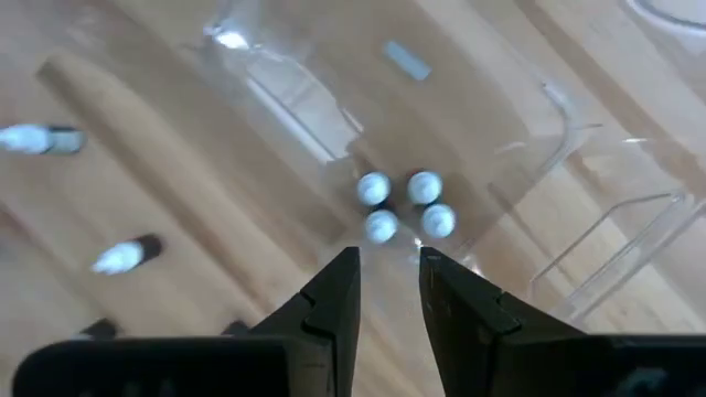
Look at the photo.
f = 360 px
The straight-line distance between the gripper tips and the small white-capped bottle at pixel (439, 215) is 9.8 cm.
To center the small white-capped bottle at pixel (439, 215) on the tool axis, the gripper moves 3.4 cm right and 2.3 cm down.
